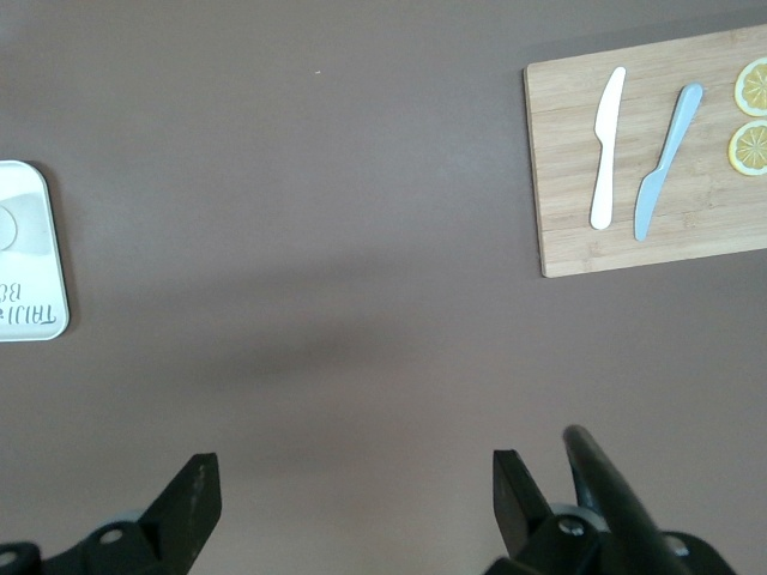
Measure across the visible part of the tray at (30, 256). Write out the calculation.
True size ≈ 21.5 cm
Edge pixels: (34, 168), (34, 340)
Size in the image = 340 - 168 = 172 px
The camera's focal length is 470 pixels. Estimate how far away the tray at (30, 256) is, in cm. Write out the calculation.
Depth = focal length * true size / size in the image = 470 * 21.5 / 172 = 58.8 cm
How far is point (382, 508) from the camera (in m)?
0.615
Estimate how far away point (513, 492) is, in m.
0.122
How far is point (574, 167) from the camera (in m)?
0.515
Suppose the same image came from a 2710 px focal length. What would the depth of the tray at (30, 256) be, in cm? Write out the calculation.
Depth = focal length * true size / size in the image = 2710 * 21.5 / 172 = 338.8 cm
